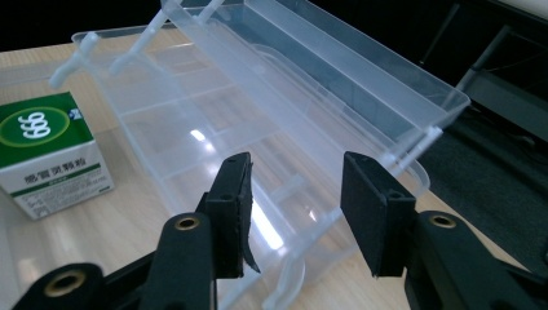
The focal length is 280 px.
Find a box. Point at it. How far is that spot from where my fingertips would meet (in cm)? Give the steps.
Where the fingertips would meet: at (295, 171), depth ≈ 11.2 cm
Box: at (53, 171), depth ≈ 25.9 cm
Ahead = object depth − fingertip depth = 25.9 − 11.2 = 14.7 cm
Right of the fingertips ≈ -21.3 cm
Down from the fingertips ≈ 0.9 cm
Distance = √(ahead² + right² + down²) = √(14.7² + (-21.3)² + 0.9²) = 25.9 cm
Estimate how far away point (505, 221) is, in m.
1.29
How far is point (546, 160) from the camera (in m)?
1.65
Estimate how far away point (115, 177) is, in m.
0.33
